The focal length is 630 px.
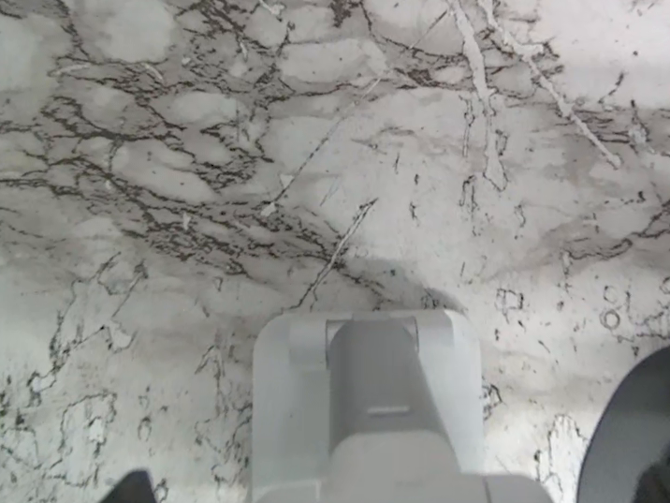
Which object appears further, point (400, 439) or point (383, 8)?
point (383, 8)

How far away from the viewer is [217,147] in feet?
0.64

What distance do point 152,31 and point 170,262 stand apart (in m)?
0.07

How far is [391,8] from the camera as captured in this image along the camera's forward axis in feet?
0.64

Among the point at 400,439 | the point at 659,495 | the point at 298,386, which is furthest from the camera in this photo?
the point at 298,386

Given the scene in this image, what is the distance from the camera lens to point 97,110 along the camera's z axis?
194mm

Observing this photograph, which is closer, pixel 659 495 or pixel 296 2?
pixel 659 495

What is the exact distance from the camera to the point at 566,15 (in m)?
0.19

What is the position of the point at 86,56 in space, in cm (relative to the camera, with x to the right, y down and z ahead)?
(-7.6, -5.7, 19.4)

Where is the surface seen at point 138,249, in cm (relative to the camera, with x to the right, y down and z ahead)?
(-5.7, -0.2, 19.5)

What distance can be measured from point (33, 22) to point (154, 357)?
10.2cm

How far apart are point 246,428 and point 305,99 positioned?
0.09m

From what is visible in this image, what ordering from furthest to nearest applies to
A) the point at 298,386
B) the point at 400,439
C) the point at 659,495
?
the point at 298,386
the point at 400,439
the point at 659,495

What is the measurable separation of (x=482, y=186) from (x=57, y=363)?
0.14m

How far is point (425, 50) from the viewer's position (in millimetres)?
194

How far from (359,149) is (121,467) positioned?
10.9 cm

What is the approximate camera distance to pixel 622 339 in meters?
0.20

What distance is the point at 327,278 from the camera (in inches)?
7.68

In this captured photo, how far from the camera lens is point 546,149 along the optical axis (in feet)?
0.64

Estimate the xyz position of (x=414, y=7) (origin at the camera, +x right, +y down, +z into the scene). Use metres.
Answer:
(0.026, -0.074, 0.194)

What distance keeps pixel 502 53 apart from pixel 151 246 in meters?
0.12

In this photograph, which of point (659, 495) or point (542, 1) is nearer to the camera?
point (659, 495)

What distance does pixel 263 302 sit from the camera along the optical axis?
19.5 centimetres
